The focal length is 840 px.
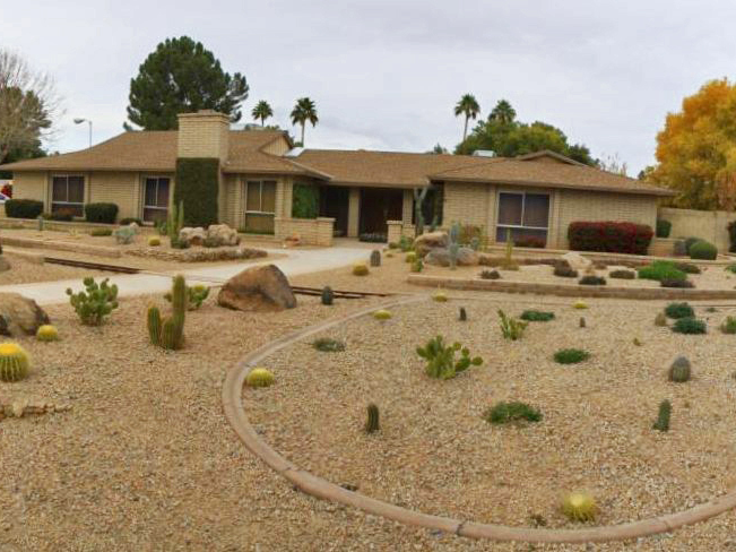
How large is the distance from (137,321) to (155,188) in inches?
935

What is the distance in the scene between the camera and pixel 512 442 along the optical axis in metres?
7.65

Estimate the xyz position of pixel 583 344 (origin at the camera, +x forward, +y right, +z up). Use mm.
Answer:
(11161, 2930, -933)

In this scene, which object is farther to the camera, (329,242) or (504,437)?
(329,242)

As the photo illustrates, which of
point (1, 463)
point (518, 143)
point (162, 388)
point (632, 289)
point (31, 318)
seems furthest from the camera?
point (518, 143)

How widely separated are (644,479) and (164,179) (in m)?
30.3

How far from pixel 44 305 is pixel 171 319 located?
3.36m

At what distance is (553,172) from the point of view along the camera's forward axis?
30601 mm

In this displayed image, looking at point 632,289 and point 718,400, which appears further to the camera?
point 632,289

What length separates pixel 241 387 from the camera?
30.6 ft

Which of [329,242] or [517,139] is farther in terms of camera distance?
[517,139]

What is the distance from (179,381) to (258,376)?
804 millimetres

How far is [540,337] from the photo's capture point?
1171cm

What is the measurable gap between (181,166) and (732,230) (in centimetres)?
2057

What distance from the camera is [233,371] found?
9.88 metres

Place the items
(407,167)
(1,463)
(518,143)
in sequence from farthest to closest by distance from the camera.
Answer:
(518,143)
(407,167)
(1,463)

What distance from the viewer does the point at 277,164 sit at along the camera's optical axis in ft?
105

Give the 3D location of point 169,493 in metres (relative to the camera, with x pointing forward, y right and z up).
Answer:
(6.88, -1.50, -1.68)

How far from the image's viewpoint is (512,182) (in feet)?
94.8

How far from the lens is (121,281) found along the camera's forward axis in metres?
17.1

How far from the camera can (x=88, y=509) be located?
661cm

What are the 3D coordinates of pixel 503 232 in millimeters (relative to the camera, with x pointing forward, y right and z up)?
(29688, 4842, 1555)

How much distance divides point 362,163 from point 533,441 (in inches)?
1142
